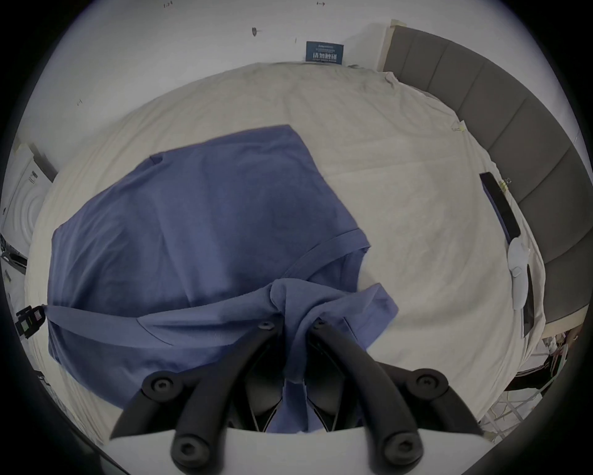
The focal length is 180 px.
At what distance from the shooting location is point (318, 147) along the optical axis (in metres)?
0.213

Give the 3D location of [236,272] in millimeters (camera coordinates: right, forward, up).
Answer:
(-51, 140, -29)

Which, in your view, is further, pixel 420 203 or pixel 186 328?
pixel 420 203

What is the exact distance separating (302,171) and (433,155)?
9.91 inches

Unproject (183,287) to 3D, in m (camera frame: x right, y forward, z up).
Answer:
(-0.104, 0.136, -0.046)

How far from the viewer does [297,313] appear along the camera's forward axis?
0.101 metres

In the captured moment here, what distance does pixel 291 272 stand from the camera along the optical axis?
14.0 centimetres

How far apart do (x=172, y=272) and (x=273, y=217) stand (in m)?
0.114

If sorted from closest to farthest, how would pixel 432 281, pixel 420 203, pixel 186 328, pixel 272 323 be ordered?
pixel 272 323
pixel 186 328
pixel 432 281
pixel 420 203

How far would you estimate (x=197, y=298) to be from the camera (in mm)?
133

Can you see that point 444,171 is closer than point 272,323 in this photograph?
No

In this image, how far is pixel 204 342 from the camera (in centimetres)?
11.7

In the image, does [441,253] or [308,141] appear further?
[308,141]

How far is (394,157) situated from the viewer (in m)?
0.214

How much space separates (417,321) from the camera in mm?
133

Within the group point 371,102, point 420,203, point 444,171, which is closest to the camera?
point 420,203

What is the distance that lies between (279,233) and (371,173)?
13.9 centimetres

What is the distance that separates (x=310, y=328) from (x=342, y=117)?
1.032 ft

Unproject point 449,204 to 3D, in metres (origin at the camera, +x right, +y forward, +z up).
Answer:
(0.219, 0.187, 0.048)

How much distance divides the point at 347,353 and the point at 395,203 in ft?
0.581

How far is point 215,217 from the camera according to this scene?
15.3cm

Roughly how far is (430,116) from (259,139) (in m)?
0.453

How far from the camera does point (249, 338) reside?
0.073 m
